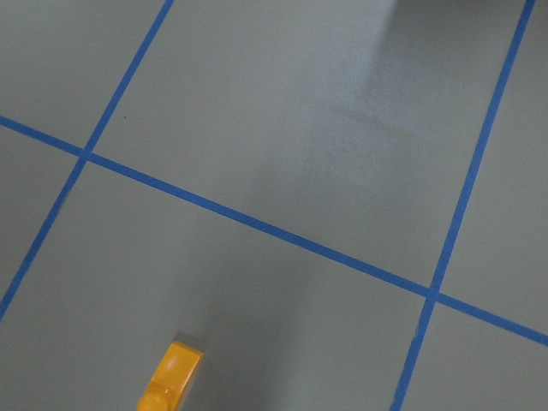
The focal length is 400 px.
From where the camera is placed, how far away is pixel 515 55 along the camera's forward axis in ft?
1.506

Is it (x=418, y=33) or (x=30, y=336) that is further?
(x=418, y=33)

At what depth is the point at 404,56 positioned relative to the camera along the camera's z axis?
0.460 meters

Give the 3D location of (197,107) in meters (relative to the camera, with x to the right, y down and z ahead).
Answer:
(-0.088, -0.110, 0.450)

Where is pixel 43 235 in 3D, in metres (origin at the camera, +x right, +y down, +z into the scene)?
(-0.247, 0.034, 0.422)

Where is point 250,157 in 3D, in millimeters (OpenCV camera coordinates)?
(-27, -51, 437)

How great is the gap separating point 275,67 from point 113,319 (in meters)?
0.327

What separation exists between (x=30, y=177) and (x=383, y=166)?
388 mm

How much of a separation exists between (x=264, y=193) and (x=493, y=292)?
0.257 meters

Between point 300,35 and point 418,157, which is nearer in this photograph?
point 418,157

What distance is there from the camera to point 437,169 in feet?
1.415

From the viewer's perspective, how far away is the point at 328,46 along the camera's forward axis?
0.464m

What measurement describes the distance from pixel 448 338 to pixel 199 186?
0.300 meters

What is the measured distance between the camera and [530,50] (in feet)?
1.508

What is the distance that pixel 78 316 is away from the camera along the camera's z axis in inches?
15.89

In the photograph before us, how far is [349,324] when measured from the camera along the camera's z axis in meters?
0.398

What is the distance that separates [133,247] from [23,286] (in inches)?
4.69

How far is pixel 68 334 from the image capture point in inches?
15.75

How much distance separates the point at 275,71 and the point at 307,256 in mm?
216

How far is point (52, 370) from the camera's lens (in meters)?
0.393

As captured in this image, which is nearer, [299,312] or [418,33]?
[299,312]
